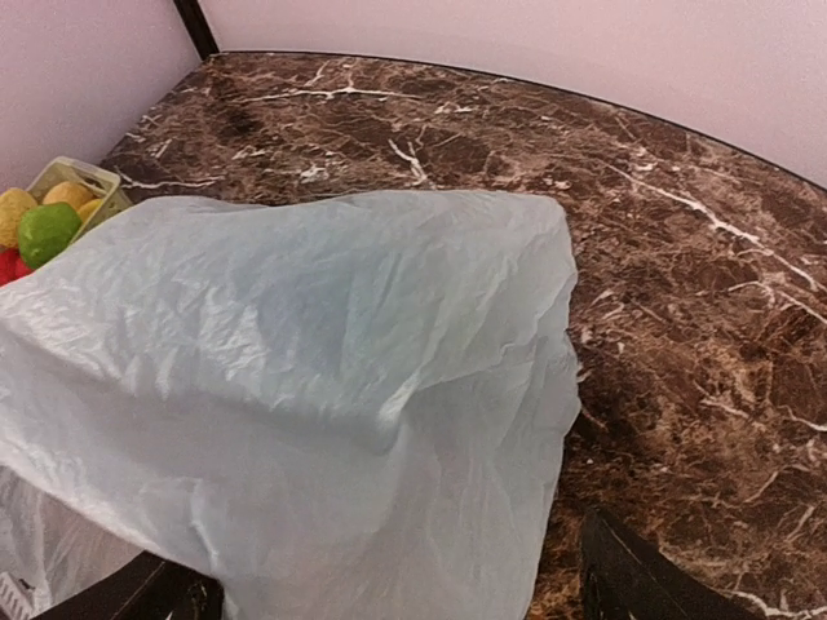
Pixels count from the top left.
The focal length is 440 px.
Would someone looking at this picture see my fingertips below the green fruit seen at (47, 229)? yes
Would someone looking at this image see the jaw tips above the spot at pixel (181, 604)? yes
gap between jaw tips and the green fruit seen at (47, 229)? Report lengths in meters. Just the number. 0.442
